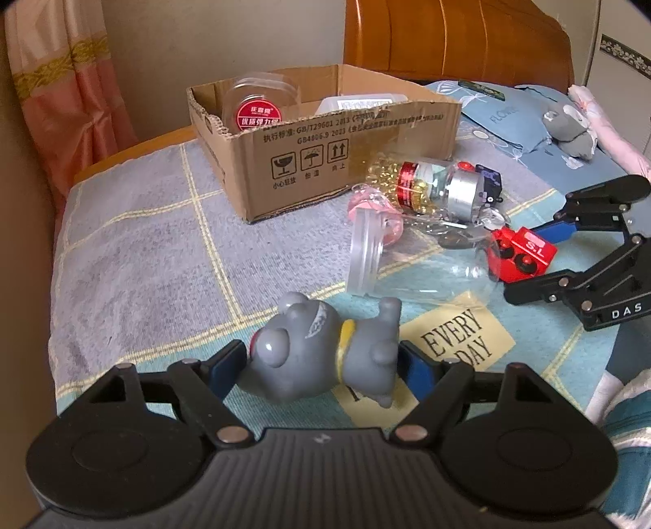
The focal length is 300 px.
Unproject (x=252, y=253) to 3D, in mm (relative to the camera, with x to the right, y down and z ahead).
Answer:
(-51, -14, 216)

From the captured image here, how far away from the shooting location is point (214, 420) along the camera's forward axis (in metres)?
0.064

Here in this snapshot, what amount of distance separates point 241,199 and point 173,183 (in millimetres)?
117

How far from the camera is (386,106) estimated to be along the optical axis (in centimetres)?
22.3

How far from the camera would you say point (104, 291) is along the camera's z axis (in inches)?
7.19

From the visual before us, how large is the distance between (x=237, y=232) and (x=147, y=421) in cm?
18.8

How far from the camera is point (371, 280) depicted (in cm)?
17.1

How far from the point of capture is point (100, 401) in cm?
6.7

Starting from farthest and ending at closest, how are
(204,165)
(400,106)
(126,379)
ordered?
(204,165) > (400,106) > (126,379)

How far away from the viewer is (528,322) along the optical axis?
0.177 meters

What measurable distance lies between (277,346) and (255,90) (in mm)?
226

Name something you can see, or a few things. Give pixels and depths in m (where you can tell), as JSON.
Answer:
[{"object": "white container", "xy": [358, 104]}, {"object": "red label", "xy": [258, 112], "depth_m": 0.247}, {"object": "grey rubber dog toy", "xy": [326, 354], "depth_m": 0.120}, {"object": "wooden headboard", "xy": [448, 41], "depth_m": 0.776}, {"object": "open cardboard box", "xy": [326, 163], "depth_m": 0.234}]

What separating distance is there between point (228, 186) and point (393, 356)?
0.185m

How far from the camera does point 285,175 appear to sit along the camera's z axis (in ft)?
0.726

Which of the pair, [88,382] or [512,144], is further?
[512,144]

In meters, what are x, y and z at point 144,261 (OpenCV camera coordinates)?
(-0.136, -0.009, 0.205)

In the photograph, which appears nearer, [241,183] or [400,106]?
[241,183]

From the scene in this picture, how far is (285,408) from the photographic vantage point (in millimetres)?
143
